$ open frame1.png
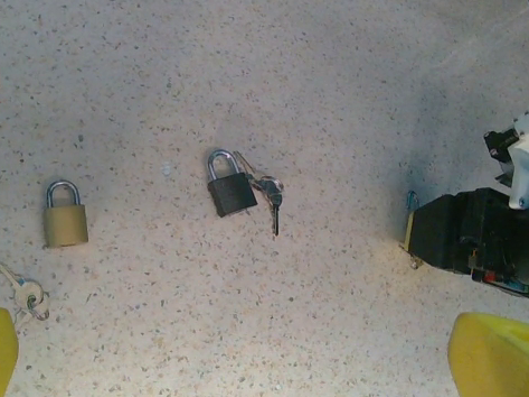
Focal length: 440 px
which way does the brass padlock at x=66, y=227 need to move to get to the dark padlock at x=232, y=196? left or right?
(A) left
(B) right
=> (B) right
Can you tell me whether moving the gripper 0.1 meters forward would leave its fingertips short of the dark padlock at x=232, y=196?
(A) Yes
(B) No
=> (A) Yes
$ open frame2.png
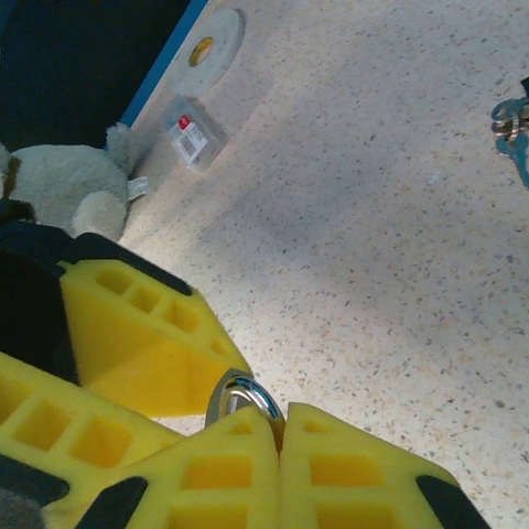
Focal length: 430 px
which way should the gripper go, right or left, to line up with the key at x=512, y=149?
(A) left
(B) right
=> (B) right
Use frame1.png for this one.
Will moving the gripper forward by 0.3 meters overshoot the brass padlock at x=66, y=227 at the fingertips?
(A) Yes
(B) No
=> (A) Yes
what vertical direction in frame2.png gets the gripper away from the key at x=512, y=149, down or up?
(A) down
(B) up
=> (A) down
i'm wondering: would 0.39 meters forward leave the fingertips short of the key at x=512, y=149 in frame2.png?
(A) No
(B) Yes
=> (A) No
